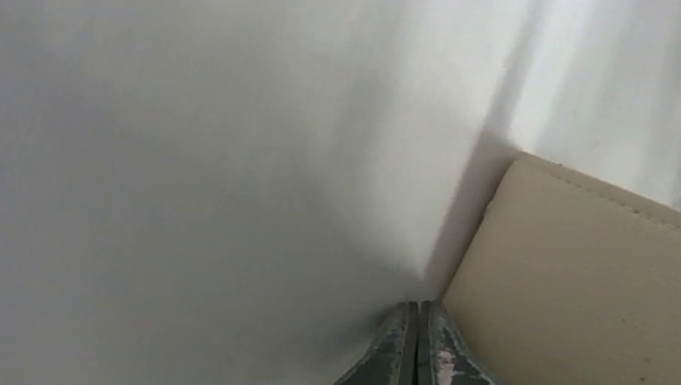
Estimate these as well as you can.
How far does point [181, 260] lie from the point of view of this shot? Its depth is about 10 cm.
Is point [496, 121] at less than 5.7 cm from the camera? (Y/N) N
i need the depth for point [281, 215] Estimated at 11 cm.
